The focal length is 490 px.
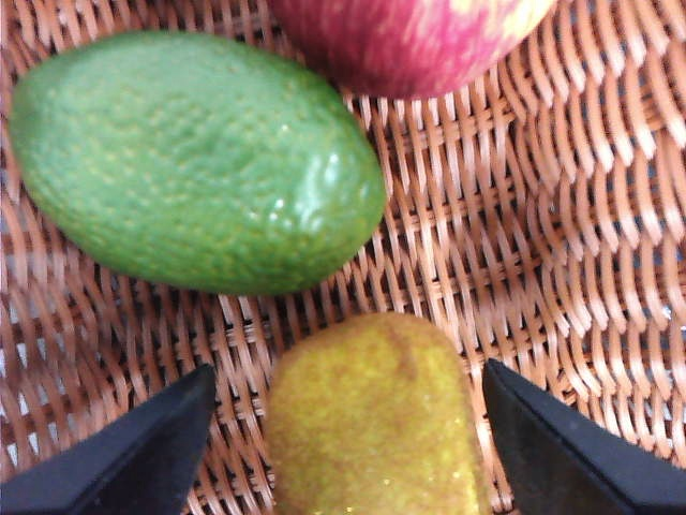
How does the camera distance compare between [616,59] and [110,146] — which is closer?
[110,146]

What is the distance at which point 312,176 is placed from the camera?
97mm

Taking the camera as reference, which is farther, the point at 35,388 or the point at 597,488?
the point at 35,388

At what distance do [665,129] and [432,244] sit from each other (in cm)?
6.5

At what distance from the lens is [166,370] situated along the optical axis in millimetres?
145

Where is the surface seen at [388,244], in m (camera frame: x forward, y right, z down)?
(0.149, 0.011, -0.004)

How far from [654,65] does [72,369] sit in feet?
0.545

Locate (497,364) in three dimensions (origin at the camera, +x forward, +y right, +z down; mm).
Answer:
(116, 35, 25)

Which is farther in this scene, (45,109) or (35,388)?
(35,388)

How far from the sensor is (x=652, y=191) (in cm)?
11.8

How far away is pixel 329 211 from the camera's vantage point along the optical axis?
10.2 centimetres

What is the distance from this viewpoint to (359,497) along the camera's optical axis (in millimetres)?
101

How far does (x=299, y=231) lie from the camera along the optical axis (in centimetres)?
10.1

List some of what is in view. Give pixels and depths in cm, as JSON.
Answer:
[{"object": "red-yellow apple", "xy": [407, 38], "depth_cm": 9.5}, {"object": "golden oval fruit", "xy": [370, 418], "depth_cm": 10.3}, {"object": "green fruit", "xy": [197, 161], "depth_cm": 9.4}]

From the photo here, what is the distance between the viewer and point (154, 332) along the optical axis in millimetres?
144

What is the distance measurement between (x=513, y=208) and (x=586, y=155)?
28 mm

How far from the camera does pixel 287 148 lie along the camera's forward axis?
0.311 feet

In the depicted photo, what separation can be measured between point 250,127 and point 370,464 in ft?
0.237
